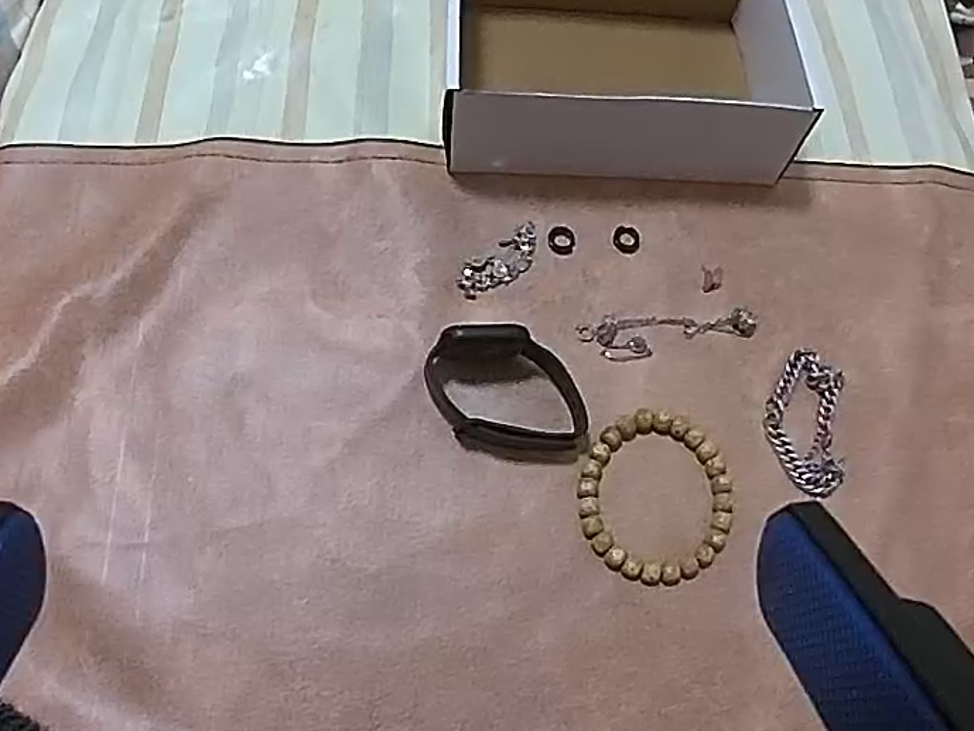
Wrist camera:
<question>From the wrist camera view, can you tell which is longer in reality, the black smartwatch or the cardboard box at (598, 50)?</question>
<answer>cardboard box</answer>
<question>To get the cardboard box at (598, 50) to the black smartwatch, which way does it have to go in the frame: down or up?</question>
<answer>down</answer>
